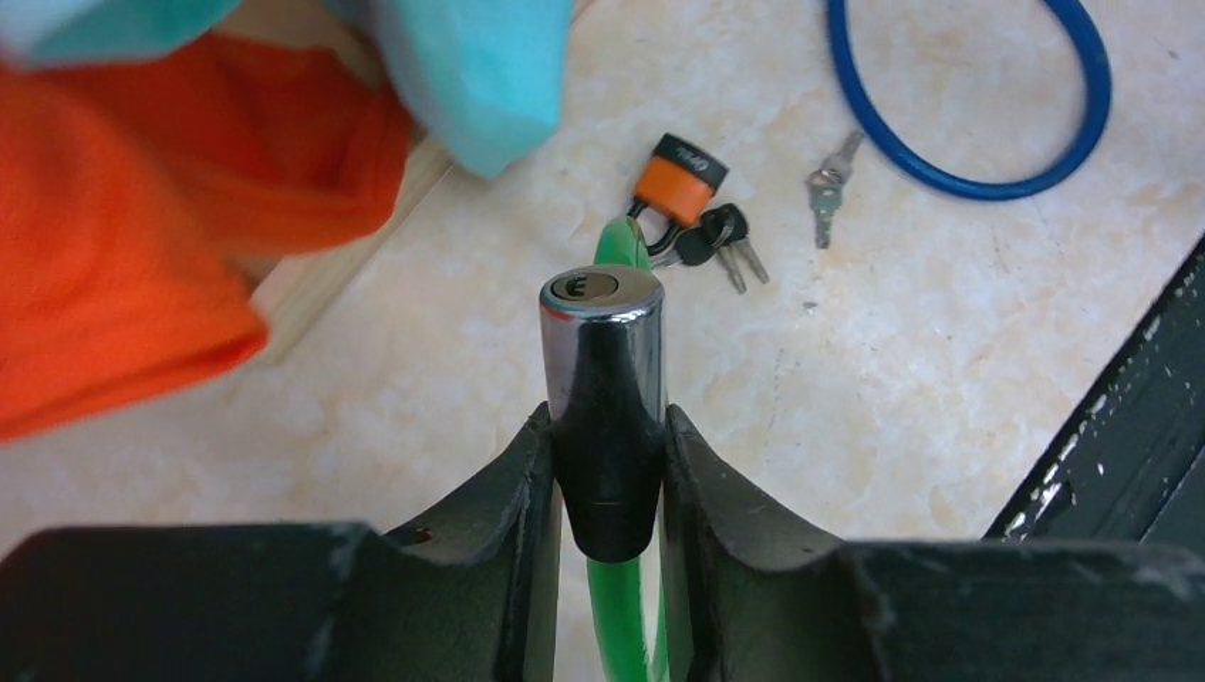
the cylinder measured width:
1.9 centimetres
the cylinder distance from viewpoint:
9.5 centimetres
